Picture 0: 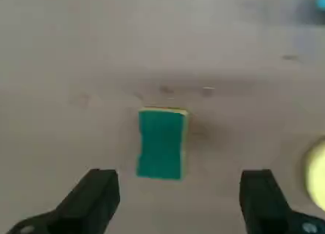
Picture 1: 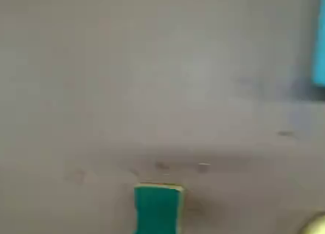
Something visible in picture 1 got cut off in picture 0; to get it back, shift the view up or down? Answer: up
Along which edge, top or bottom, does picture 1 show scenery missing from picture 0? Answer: top
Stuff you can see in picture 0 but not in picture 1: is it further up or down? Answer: down
